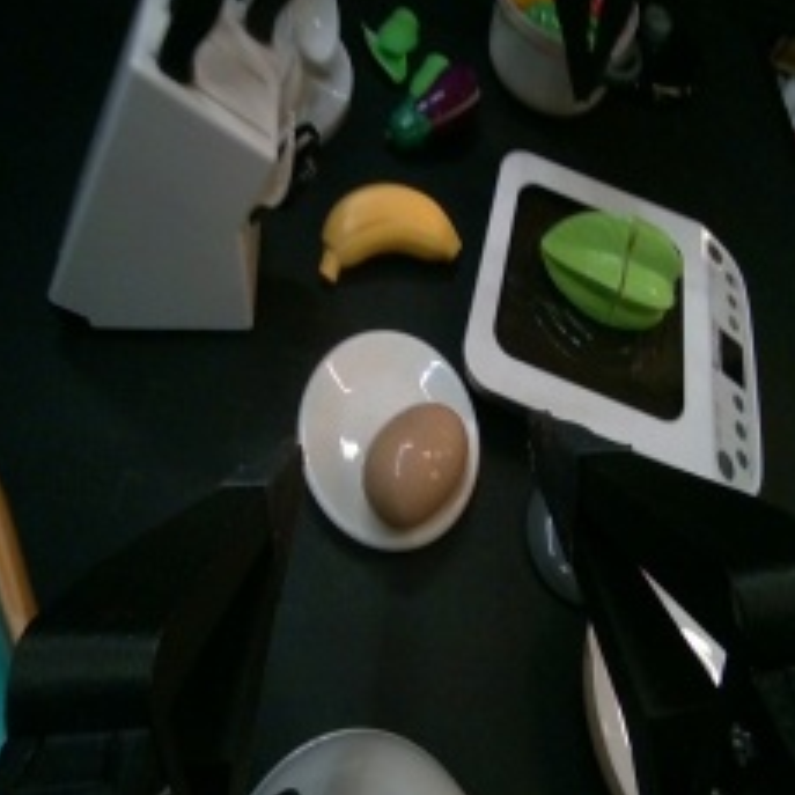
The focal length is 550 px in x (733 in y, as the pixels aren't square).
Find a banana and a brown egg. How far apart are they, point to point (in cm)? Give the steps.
Banana: pixel (369, 220), depth ≈ 34.4 cm
Brown egg: pixel (418, 459), depth ≈ 26.4 cm
Offset across the image ≈ 10.7 cm
Depth offset = 34.4 − 26.4 = 8.0 cm
Total distance = √(offset across the image² + depth offset²) = √(10.7² + 8.0²) = 13.4 cm
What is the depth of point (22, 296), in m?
0.316
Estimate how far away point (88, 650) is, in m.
0.070
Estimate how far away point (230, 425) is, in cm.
29.8
